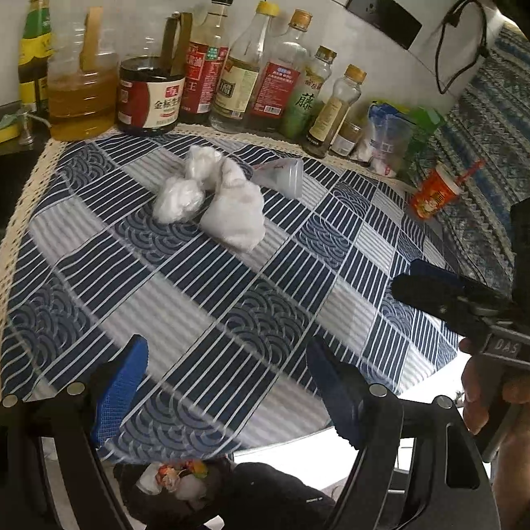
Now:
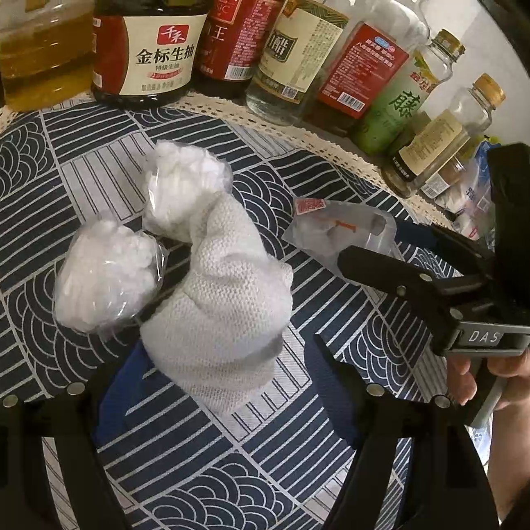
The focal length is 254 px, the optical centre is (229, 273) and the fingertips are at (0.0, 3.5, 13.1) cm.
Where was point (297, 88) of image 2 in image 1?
[240, 110]
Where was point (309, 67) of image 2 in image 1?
[244, 97]
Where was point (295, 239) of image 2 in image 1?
[257, 182]
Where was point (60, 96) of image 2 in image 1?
[97, 131]
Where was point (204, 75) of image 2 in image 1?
[185, 112]
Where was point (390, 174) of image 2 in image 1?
[308, 146]
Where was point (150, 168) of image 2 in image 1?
[188, 156]
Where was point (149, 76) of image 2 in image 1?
[160, 116]
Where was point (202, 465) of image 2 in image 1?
[245, 286]
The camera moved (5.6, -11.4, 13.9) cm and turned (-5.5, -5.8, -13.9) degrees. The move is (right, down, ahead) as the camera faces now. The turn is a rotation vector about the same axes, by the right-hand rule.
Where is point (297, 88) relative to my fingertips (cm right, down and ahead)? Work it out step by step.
Same point in image 1: (240, 110)
Lens distortion: too large to triangulate
Estimated depth ~ 17.3 cm
Right of the camera ~ 6.1 cm
Down from the camera ~ -16.3 cm
Offset = (right, down, depth) - fingertips = (6.1, -16.3, 17.3) - (0.0, 3.5, 13.1) = (6.1, -19.8, 4.2) cm
Between the fingers? no
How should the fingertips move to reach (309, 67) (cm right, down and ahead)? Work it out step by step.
Same point in image 1: (244, 97)
Lens distortion: too large to triangulate
Estimated depth ~ 15.1 cm
Right of the camera ~ 6.7 cm
Down from the camera ~ -17.2 cm
Offset = (right, down, depth) - fingertips = (6.7, -17.2, 15.1) - (0.0, 3.5, 13.1) = (6.7, -20.7, 2.0) cm
Between the fingers? no
